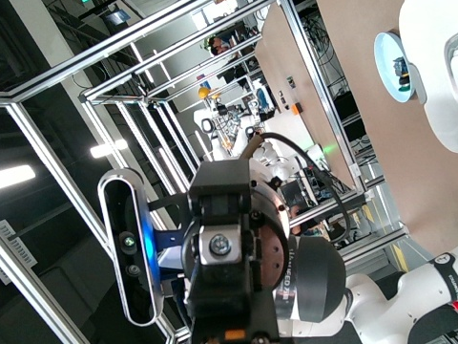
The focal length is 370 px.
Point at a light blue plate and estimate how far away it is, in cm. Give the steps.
Pixel: (387, 44)
Opposite edges: (381, 32), (405, 101)
Span in pixels = √((405 - 381)² + (101 - 32)²) = 73 px
Real span ≈ 18.5 cm
Depth = focal length · real span / span in pixels = 370 · 18.5 / 73 = 93.8 cm
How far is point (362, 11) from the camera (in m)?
1.013
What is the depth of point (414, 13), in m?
0.494
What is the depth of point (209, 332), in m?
0.126
